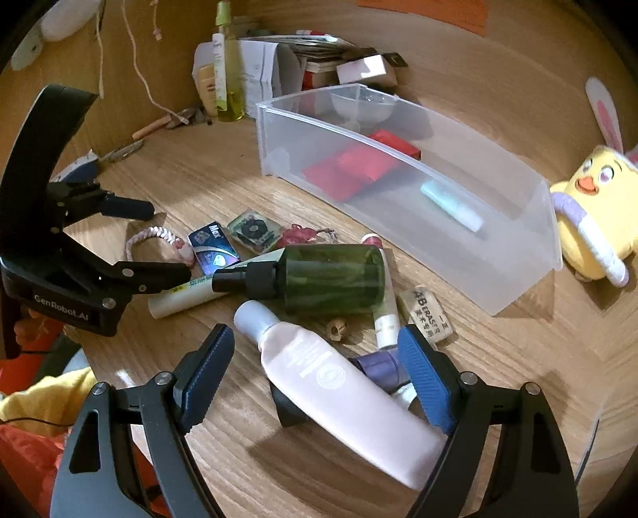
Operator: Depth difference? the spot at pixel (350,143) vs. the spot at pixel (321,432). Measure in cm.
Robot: 4.2 centimetres
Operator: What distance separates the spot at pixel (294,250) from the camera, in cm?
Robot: 13.0 centimetres
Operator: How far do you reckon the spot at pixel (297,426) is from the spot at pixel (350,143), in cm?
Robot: 17.4 centimetres
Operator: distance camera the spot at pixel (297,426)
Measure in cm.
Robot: 10.9 centimetres
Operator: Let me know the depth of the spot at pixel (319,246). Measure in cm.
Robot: 13.5 centimetres
